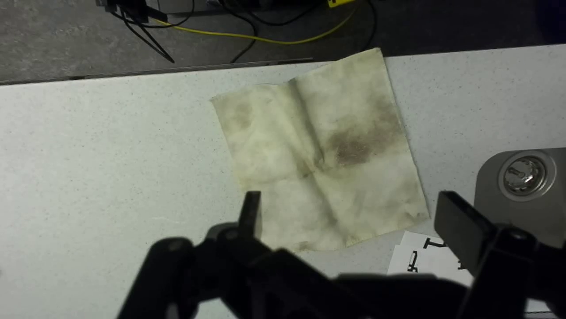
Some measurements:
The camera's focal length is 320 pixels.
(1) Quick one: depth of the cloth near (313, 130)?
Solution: 49.6 centimeters
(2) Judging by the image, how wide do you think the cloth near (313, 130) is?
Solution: 26.5 centimeters
